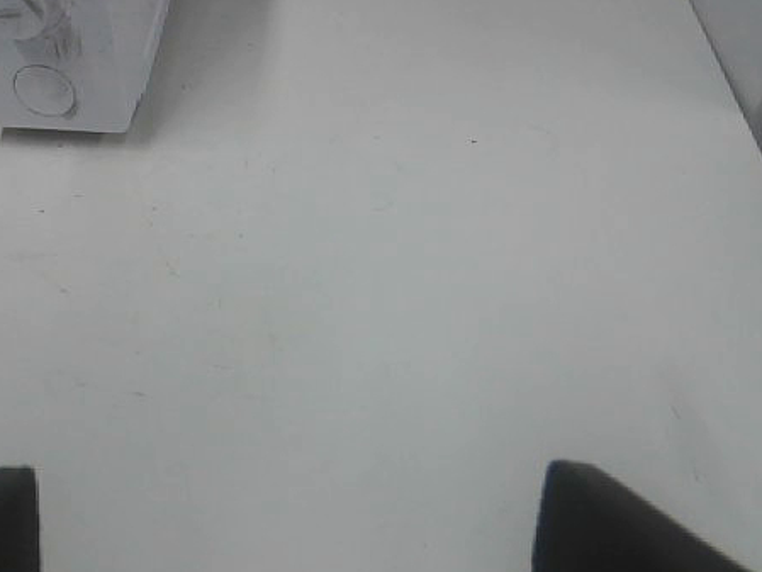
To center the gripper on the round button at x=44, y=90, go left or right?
With respect to the fingers, the round button at x=44, y=90 is located on the left.
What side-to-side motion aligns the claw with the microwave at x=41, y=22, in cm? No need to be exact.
The arm's lateral step to align the jaws with the microwave at x=41, y=22 is 12 centimeters left.
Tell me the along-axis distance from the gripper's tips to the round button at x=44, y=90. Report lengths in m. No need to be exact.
The remaining forward travel before the fingers are even with the round button at x=44, y=90 is 0.41 meters.
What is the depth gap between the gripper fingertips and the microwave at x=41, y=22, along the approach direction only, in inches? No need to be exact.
Counting only the direction the gripper points, the microwave at x=41, y=22 is ahead of the jaw tips by 15 inches.
